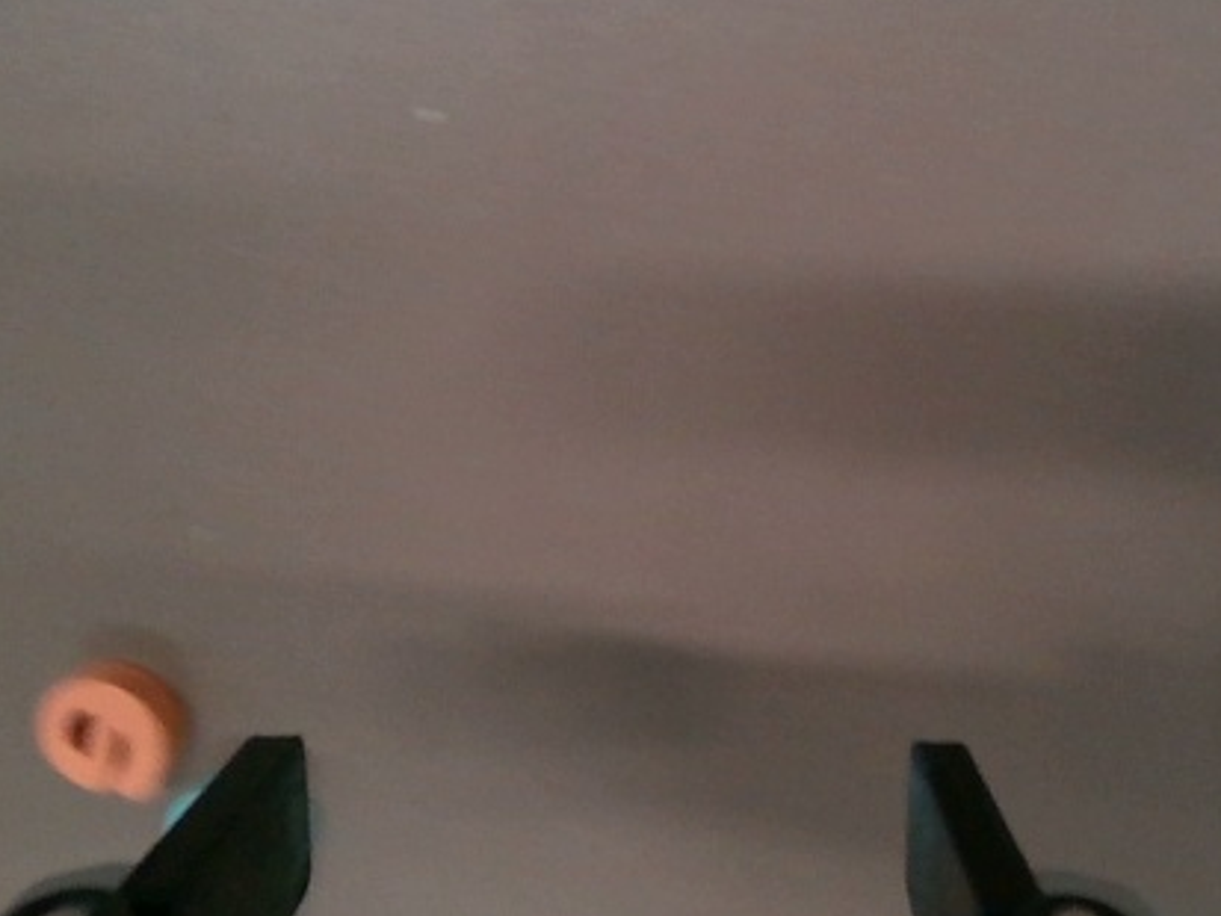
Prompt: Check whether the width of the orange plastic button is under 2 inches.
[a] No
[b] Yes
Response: [b] Yes

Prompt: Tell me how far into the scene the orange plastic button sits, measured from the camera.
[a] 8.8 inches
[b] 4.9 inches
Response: [a] 8.8 inches

